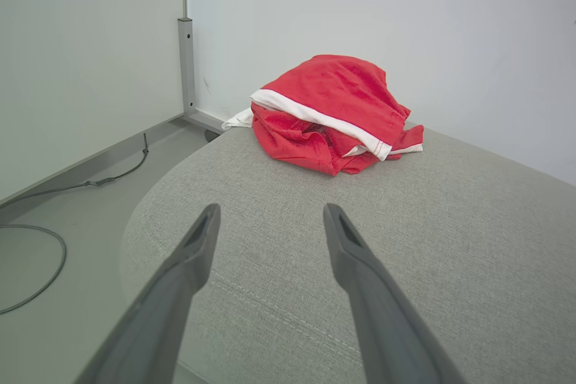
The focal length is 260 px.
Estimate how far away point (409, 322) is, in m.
0.060
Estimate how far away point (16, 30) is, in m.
0.460
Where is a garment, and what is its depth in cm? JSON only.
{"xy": [329, 116], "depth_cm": 32.8}
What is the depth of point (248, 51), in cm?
76.4
